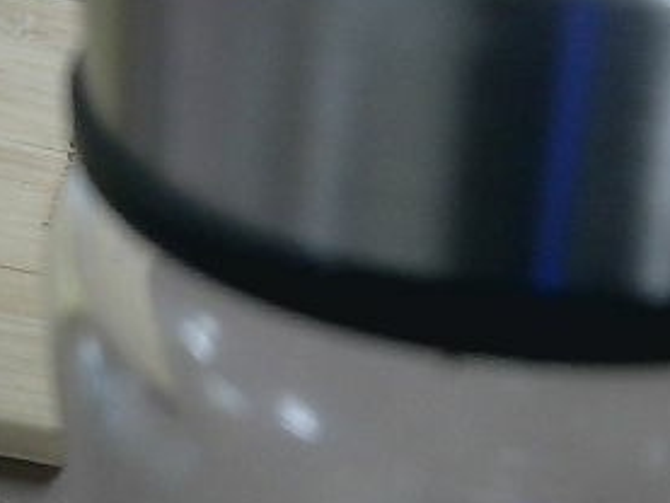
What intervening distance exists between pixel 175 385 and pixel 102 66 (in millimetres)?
125

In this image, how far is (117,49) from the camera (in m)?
0.395

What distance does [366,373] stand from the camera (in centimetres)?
36.9

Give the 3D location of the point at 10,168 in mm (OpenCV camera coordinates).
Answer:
(-117, -30, 402)

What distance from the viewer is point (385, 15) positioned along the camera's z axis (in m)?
0.350

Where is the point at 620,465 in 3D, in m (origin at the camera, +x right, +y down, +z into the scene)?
(0.097, 0.073, 0.382)

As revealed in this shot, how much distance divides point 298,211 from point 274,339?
0.141 feet

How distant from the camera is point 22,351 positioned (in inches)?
13.44

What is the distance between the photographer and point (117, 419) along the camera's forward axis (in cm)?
34.5

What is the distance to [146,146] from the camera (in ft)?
1.268

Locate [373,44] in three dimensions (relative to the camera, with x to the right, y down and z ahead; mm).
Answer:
(12, -64, 351)

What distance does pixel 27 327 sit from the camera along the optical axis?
1.143 ft

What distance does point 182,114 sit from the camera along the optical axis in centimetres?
37.6

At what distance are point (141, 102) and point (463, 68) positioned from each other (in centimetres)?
11.3

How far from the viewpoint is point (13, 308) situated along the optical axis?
0.353 metres

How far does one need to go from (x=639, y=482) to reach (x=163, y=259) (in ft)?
0.587
